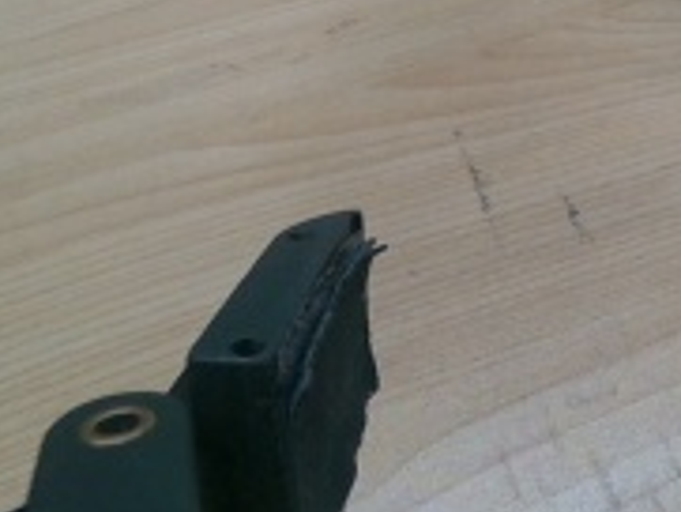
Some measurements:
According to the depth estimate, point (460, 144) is 23 centimeters from the camera.
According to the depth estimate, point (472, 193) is 22 centimeters from the camera.
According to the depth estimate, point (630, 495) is 17 centimeters from the camera.
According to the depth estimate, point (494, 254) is 21 centimeters from the camera.
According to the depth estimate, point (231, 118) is 25 centimeters from the camera.
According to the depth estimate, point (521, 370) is 19 centimeters from the camera.
